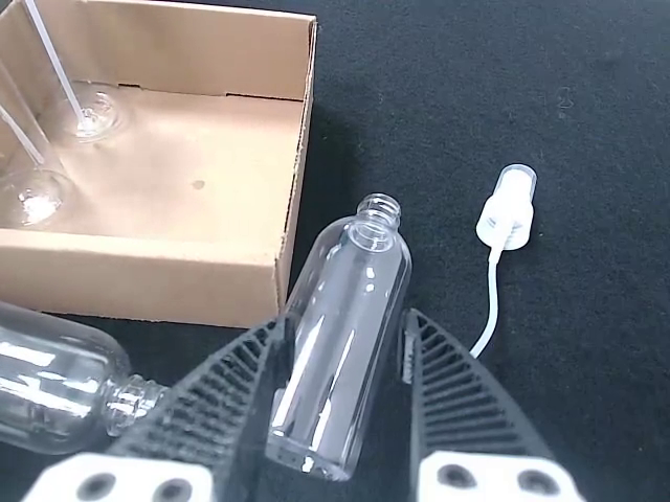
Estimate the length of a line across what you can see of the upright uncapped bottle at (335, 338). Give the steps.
Actual size ≈ 11.1 cm
Opposite edges: (297, 470), (377, 193)
Size in the image = √((377 − 297)² + (470 − 193)²) = 288 px
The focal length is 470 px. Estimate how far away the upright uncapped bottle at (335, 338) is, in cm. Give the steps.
Depth = focal length × actual size / size in the image = 470 × 11.1 / 288 = 18.1 cm
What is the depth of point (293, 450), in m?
0.145
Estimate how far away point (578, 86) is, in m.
0.300
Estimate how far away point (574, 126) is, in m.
0.278
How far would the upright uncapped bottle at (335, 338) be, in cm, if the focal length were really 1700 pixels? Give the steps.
Depth = focal length × actual size / size in the image = 1700 × 11.1 / 288 = 65.5 cm
